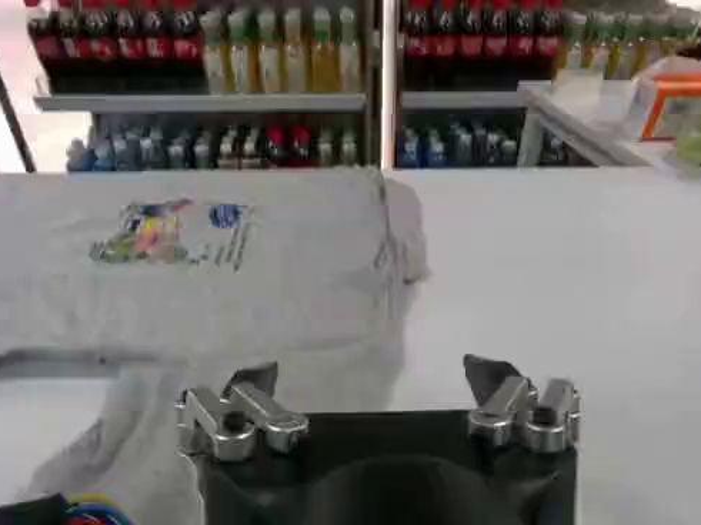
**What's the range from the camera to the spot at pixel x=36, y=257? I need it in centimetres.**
45.8 cm, roughly.

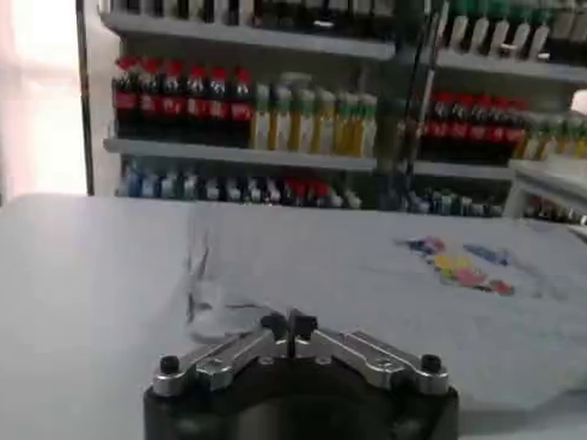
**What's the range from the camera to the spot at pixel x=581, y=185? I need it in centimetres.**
105.2 cm, roughly.

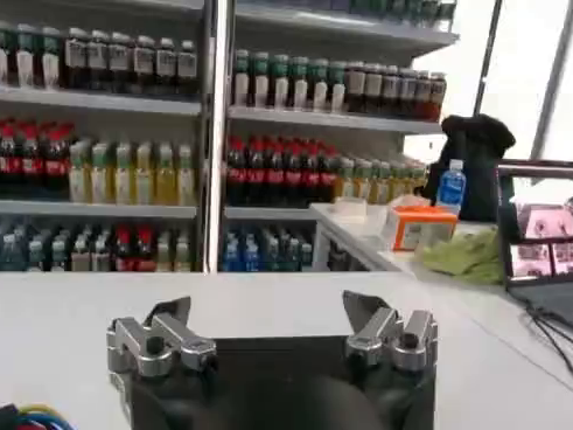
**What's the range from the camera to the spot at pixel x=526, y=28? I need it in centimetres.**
223.8 cm, roughly.

